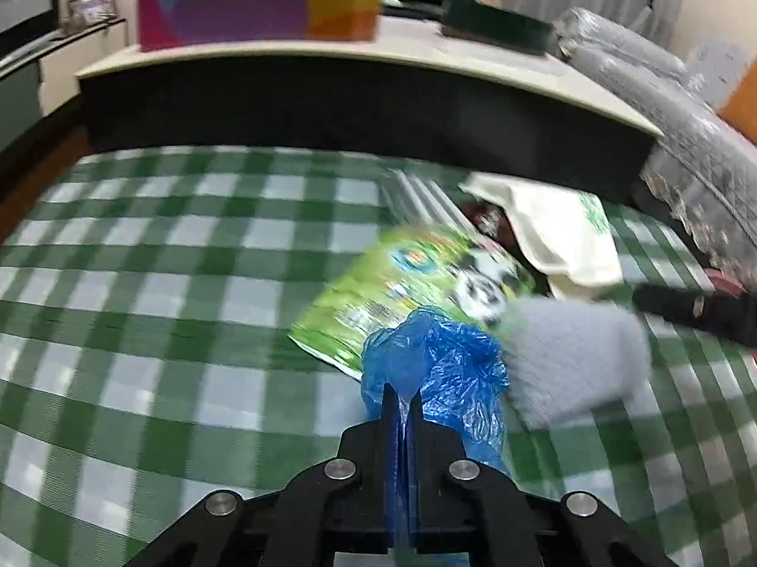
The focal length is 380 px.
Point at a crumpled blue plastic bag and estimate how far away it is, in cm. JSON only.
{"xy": [440, 373], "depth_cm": 13.7}
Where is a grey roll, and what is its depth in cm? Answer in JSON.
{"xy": [578, 361], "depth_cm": 17.2}
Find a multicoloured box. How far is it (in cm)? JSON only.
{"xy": [255, 13], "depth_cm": 23.8}
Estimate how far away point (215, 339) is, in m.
0.180
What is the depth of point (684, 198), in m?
0.744
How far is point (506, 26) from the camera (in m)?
0.333
